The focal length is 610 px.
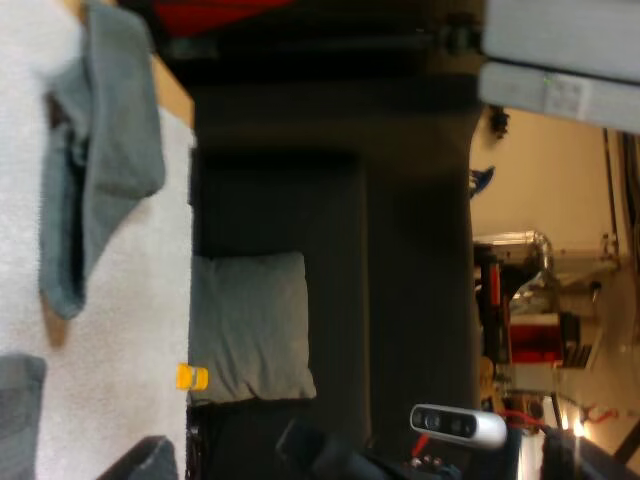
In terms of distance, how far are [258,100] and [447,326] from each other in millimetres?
515

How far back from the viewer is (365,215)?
3.516 feet

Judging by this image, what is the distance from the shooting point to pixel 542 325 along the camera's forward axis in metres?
2.562

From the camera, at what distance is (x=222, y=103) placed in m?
0.909

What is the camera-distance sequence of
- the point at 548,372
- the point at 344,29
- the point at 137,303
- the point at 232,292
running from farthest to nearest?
1. the point at 548,372
2. the point at 232,292
3. the point at 344,29
4. the point at 137,303

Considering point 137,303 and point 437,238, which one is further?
point 437,238

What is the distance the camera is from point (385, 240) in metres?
1.091

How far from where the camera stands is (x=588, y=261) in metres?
2.646

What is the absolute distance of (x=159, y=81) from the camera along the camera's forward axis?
582mm

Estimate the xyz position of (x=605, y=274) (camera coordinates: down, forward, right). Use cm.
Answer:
(9.8, 262.4, 116.0)

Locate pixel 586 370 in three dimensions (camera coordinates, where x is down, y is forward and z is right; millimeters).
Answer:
(503, 2594, 1067)

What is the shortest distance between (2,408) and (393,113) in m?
0.687

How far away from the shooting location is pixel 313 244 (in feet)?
3.459

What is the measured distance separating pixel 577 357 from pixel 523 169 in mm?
841

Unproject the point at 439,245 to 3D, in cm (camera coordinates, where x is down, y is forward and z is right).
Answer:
(-1.1, 109.6, 19.0)

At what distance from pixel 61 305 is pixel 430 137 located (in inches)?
27.08

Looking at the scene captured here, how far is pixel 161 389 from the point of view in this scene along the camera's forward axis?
593 mm

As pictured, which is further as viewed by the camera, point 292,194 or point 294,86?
point 292,194

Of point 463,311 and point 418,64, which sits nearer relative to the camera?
point 418,64

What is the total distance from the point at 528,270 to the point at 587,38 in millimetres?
2006

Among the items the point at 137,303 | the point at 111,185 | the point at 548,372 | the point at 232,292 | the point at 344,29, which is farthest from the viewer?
the point at 548,372

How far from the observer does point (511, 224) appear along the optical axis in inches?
106.07

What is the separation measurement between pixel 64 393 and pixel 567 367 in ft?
8.186
